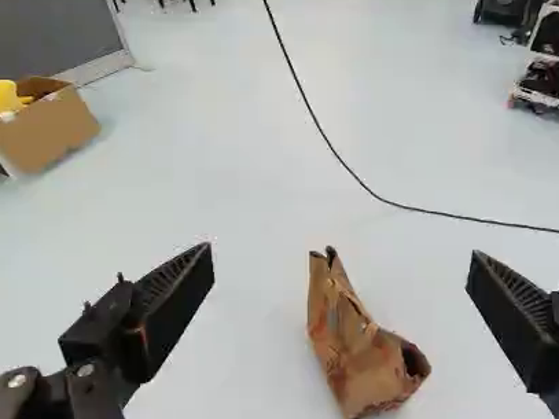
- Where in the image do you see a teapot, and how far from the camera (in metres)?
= No teapot visible.
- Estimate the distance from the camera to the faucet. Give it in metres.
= Not in view.
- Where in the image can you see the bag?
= (360, 345)
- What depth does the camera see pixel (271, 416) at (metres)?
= 0.95
